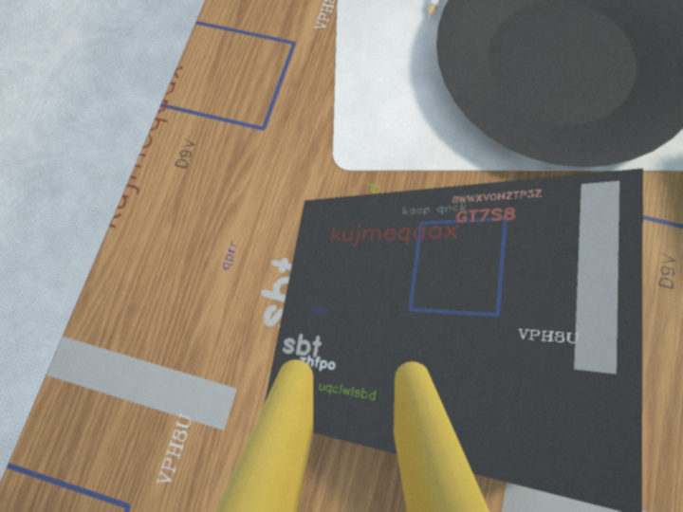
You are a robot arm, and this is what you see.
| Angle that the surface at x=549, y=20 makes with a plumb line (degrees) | 90 |
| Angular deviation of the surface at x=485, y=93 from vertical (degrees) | 68 |
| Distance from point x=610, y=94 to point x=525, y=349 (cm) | 22.8 |
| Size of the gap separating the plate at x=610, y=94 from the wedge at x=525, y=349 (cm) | 4.2 |
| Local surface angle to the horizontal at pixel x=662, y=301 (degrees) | 0 |
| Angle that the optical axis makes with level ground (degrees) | 75 |
